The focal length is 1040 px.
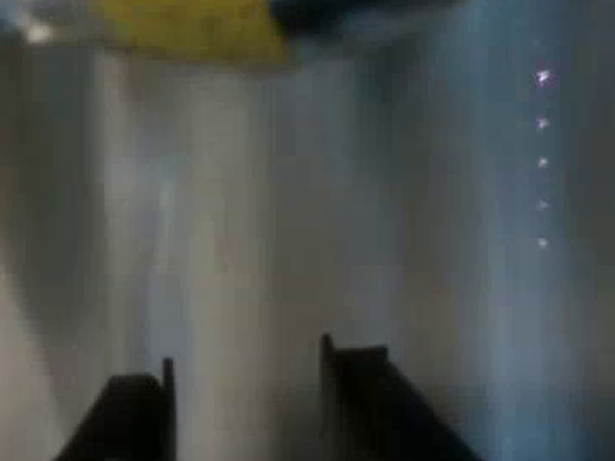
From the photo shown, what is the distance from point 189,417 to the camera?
0.195 m

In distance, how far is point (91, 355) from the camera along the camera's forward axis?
0.195m

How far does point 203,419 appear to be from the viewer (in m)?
0.195

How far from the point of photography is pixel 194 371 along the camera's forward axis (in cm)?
19.2

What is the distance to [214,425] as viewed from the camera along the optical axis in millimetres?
195

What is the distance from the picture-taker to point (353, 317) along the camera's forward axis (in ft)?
0.622
